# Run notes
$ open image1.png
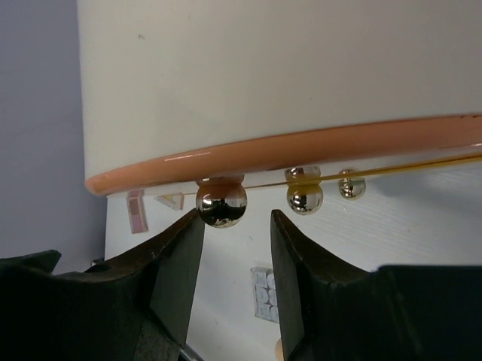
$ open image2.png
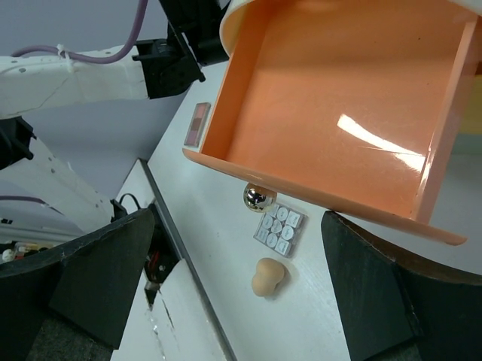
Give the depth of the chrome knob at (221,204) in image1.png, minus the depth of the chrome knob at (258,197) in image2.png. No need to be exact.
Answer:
-8 centimetres
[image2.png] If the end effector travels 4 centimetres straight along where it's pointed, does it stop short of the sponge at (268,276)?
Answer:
Yes
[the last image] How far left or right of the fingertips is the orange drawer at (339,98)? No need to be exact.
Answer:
7 centimetres right
